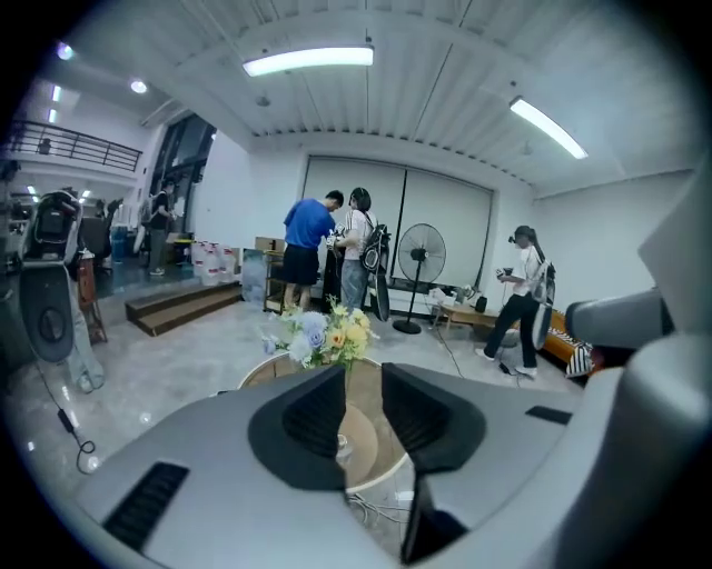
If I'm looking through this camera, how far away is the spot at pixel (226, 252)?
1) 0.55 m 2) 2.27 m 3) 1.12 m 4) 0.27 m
2
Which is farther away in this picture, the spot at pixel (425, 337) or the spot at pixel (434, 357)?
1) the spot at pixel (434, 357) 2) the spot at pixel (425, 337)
2
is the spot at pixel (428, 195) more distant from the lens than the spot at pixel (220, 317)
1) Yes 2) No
1
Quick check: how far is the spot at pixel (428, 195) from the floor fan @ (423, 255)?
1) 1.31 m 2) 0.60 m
1
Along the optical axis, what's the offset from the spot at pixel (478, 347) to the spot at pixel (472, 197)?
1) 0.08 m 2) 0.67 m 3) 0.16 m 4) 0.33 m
2
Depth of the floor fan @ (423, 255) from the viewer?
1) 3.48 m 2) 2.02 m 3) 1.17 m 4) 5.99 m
2
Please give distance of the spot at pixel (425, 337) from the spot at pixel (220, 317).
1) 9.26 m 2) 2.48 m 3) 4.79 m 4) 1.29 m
2
